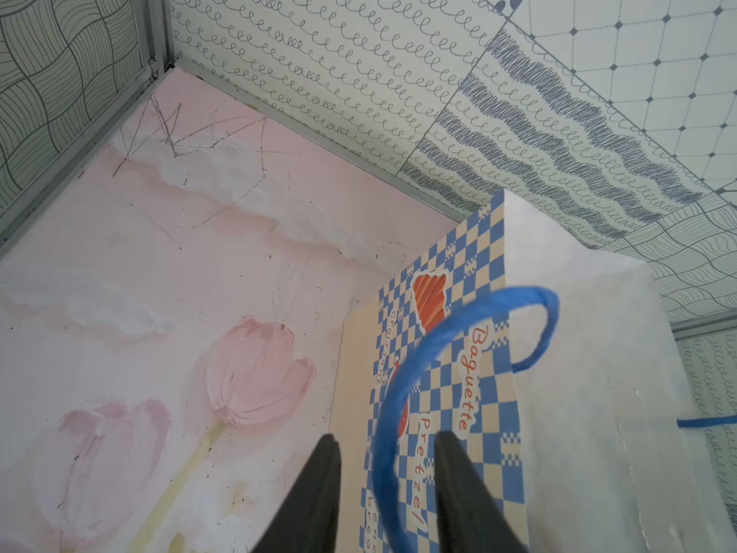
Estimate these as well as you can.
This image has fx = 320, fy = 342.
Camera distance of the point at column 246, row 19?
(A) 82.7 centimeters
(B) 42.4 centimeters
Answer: (B) 42.4 centimeters
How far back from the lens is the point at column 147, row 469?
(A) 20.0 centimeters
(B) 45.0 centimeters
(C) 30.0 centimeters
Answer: (C) 30.0 centimeters
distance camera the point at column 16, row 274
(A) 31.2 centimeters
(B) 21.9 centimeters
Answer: (A) 31.2 centimeters
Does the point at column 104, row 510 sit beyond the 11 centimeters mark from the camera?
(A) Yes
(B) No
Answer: (A) Yes
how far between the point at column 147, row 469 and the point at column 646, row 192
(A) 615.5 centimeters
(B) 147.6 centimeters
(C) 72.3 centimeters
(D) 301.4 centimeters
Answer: (C) 72.3 centimeters
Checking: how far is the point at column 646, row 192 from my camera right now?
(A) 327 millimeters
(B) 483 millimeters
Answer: (B) 483 millimeters
